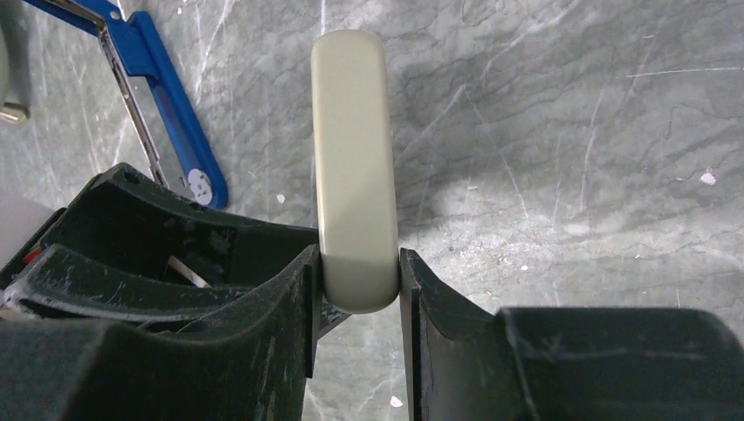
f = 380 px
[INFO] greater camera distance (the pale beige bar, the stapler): The stapler.
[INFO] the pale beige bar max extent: 4.0 inches.
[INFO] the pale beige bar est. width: 1.1 inches.
